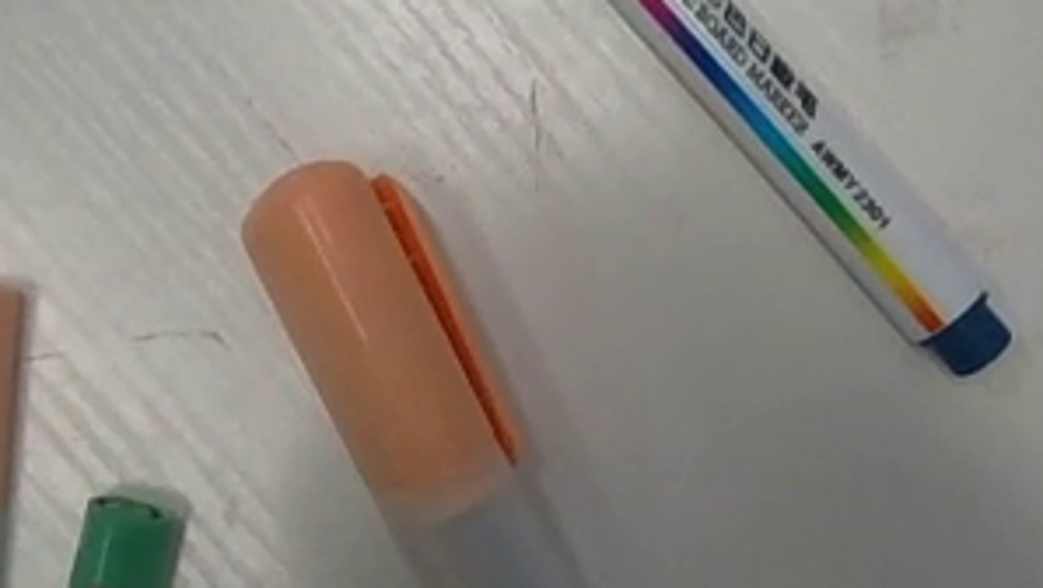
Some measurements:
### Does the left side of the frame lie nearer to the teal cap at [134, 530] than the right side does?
yes

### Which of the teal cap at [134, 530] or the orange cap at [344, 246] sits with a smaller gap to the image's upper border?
the orange cap

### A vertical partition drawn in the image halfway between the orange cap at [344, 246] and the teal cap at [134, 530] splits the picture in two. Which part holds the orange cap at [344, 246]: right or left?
right

